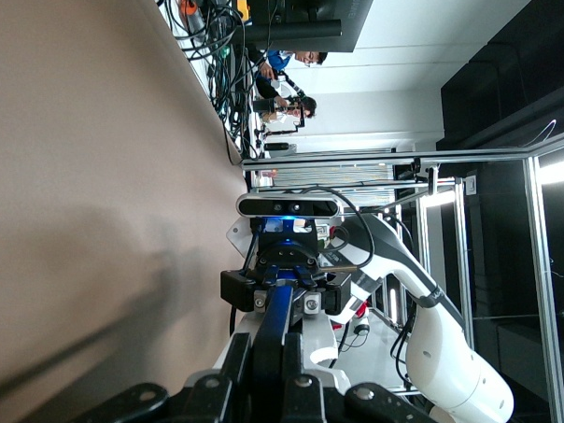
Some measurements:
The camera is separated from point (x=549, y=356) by 144 centimetres.
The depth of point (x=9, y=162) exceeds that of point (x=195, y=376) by 8 centimetres.
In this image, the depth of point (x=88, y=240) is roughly 31 centimetres.
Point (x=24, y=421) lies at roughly 23 centimetres from the camera.
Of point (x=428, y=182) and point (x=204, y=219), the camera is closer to point (x=204, y=219).
